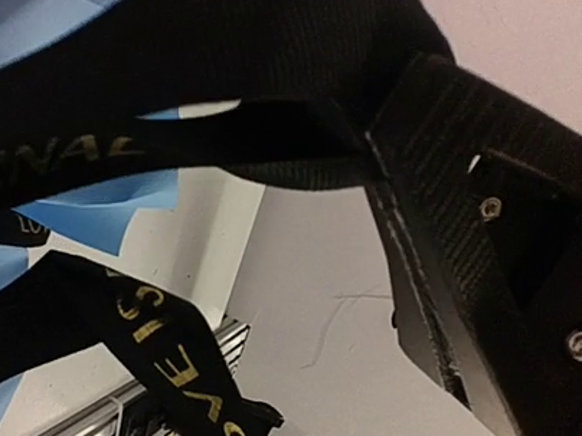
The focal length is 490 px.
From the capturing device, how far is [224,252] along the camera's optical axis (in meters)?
0.60

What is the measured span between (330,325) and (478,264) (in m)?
0.63

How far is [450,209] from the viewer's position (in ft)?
0.22

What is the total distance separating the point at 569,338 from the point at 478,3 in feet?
2.06

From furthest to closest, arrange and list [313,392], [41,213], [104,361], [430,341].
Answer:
[313,392] → [104,361] → [41,213] → [430,341]

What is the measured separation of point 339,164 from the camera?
78mm

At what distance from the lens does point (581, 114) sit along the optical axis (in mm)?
562

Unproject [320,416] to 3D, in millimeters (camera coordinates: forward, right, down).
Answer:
(703, 48, 301)

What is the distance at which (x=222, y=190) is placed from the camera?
1.740 ft

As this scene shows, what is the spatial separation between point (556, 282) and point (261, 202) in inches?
23.85

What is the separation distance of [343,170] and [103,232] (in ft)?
0.54

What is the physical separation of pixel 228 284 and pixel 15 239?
0.48 meters

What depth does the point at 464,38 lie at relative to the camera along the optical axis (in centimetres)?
59.9

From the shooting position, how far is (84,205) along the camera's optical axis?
0.648 ft

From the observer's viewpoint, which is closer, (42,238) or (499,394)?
(499,394)

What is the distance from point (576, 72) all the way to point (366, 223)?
0.36 metres

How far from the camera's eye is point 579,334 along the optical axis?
79 millimetres

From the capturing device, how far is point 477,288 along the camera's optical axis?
0.07m

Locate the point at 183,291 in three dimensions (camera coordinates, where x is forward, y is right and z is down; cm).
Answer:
(52.8, -11.8, 8.1)

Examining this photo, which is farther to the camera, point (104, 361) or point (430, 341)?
point (104, 361)

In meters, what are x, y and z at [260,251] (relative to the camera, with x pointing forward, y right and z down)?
(0.694, -0.044, 0.047)

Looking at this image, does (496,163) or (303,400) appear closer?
(496,163)

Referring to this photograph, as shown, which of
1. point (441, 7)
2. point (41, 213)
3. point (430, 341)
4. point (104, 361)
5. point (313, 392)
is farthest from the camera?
point (313, 392)
